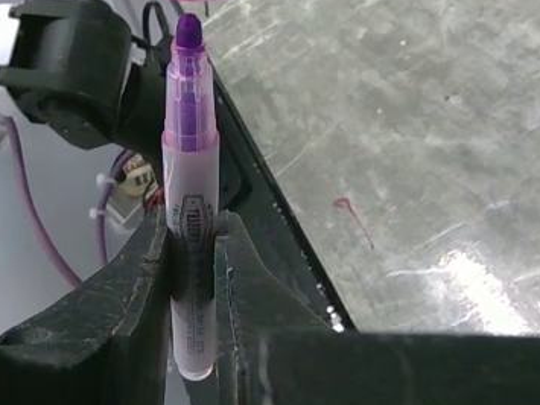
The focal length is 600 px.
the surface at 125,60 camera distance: 38.6 cm.
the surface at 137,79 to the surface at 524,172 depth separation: 12.6 cm.
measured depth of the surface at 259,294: 9.4 cm.
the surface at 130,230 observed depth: 47.9 cm.
